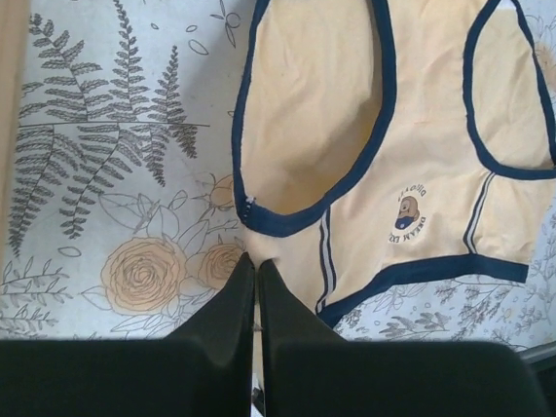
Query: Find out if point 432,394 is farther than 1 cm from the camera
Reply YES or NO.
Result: YES
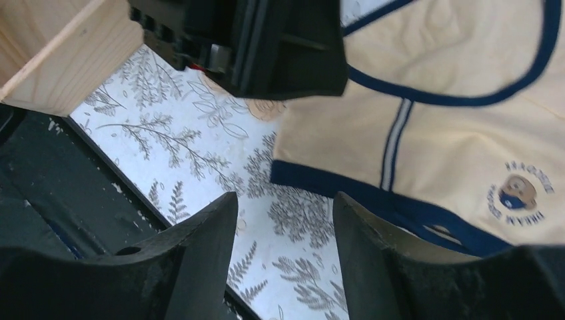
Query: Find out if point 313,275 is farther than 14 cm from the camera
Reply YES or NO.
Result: YES
